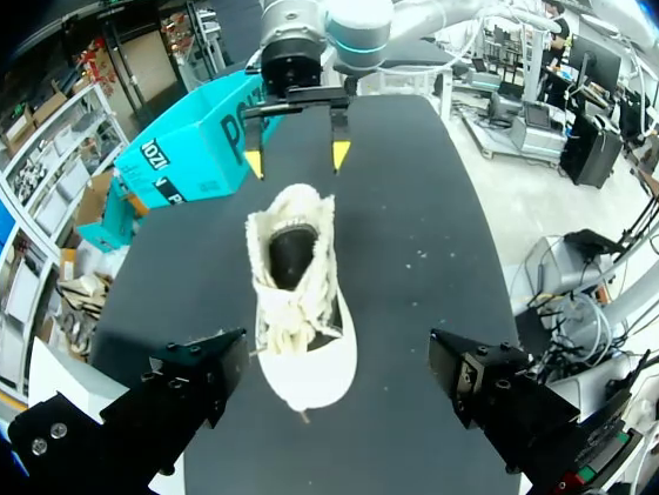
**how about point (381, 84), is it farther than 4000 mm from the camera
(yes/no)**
no

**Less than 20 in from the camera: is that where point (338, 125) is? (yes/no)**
yes

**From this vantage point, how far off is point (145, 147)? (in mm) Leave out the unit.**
337

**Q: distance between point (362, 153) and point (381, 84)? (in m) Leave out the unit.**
2.582

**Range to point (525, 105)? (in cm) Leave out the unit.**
112.2

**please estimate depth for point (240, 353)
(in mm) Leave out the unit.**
90

